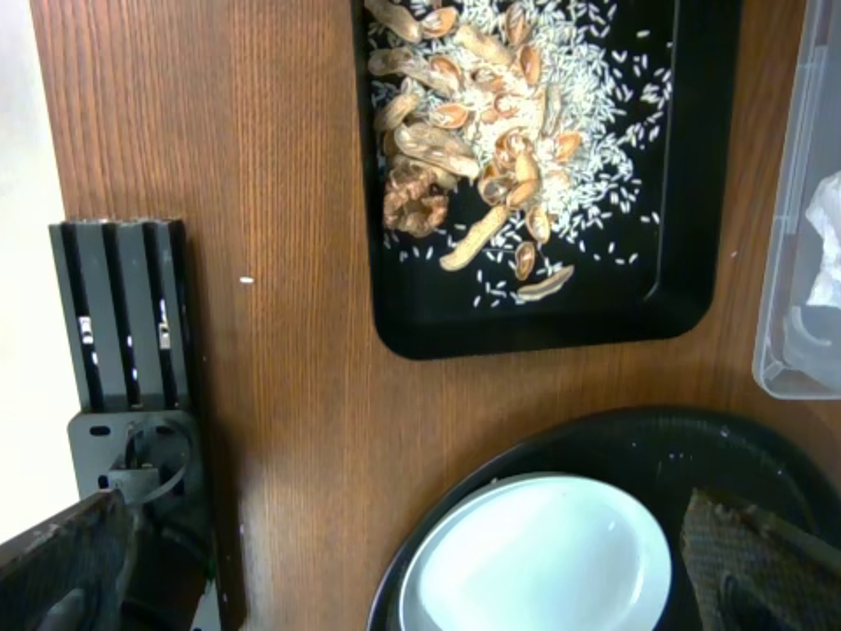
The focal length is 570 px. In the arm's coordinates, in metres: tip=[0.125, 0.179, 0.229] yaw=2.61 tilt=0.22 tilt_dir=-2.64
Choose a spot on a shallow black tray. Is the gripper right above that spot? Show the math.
Shallow black tray: at (663, 453)
Going straight down, the gripper lands at: (363, 267)
Offset right in the image ≈ 0.197 m
Offset up in the image ≈ -0.126 m
Image right, in the arm's axes = (cos(yaw), sin(yaw)) = (cos(2.61), sin(2.61)) = (-0.862, 0.507)
Image up, in the arm's axes = (-sin(yaw), cos(yaw)) = (-0.507, -0.862)
Move = offset right × image right + offset up × image up = 0.197 × (-0.862, 0.507) + (-0.126) × (-0.507, -0.862) = (-0.106, 0.208) m
Goal = tip + move = (0.125, 0.179) + (-0.106, 0.208) = (0.019, 0.387) m
Distance to move = √((-0.106)² + 0.208²) = 0.233 m
Lined up (within 0.02 m)? 0.233 ≥ 0.02, so no
